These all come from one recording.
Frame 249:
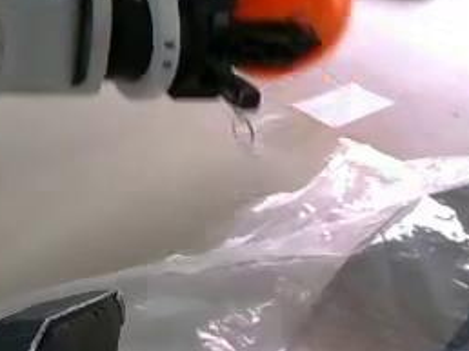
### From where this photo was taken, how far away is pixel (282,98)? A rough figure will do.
54 cm

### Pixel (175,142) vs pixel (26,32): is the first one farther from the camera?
yes

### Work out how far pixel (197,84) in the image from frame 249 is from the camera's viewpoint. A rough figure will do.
39 cm

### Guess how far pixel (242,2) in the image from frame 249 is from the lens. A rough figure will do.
40 cm

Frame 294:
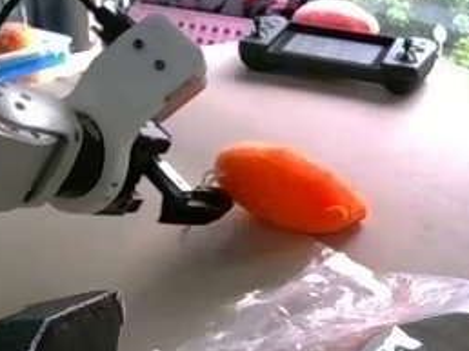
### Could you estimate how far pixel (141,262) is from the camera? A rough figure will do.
46 cm

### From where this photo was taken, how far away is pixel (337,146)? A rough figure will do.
62 cm

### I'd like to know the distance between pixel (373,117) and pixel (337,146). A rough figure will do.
9 cm

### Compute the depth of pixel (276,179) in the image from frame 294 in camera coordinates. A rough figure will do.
46 cm

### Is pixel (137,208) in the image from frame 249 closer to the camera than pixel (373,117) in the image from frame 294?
yes

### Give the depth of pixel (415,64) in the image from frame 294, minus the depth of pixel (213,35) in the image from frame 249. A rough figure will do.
37 cm

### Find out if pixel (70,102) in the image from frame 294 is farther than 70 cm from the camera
no

